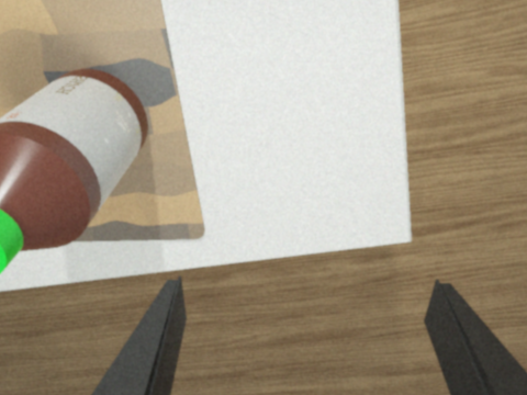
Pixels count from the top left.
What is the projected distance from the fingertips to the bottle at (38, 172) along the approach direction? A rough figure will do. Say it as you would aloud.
Nine centimetres
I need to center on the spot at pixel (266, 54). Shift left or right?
Left
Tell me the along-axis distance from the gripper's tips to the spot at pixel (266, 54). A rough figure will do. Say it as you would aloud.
Nineteen centimetres
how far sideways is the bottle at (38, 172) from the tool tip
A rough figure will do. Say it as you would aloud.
Left eleven centimetres
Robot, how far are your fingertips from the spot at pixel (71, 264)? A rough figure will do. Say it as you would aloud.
Thirty-one centimetres
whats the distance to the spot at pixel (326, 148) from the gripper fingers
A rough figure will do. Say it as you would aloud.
Nineteen centimetres
